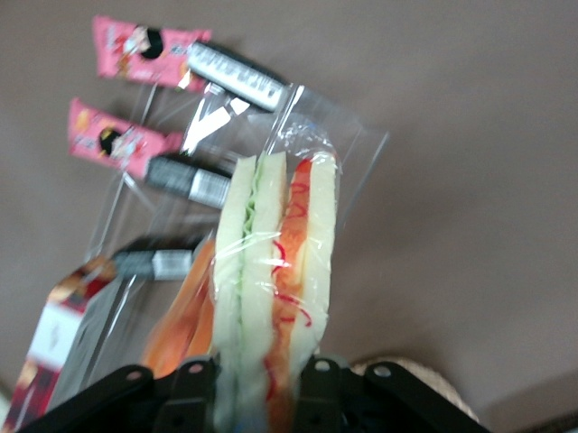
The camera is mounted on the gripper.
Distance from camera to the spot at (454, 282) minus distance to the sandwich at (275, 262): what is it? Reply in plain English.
From the camera, the spot at (454, 282) is more distant than the sandwich at (275, 262) by 0.303 metres.

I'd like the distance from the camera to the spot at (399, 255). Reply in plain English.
The estimated depth of the spot at (399, 255) from the camera is 0.426 metres.

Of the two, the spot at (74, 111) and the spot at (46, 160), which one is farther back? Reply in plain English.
Comparing how far the spot at (74, 111) and the spot at (46, 160) are from the camera, the farther is the spot at (46, 160).

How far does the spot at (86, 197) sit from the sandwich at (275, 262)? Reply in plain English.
The straight-line distance between the sandwich at (275, 262) and the spot at (86, 197) is 0.413 metres.

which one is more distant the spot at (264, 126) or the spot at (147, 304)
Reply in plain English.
Of the pair the spot at (264, 126) and the spot at (147, 304), the one farther out is the spot at (147, 304).

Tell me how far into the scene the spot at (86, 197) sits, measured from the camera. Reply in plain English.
From the viewpoint of this photo, the spot at (86, 197) is 0.444 metres away.

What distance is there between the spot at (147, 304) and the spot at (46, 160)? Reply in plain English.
The straight-line distance between the spot at (147, 304) and the spot at (46, 160) is 0.226 metres.

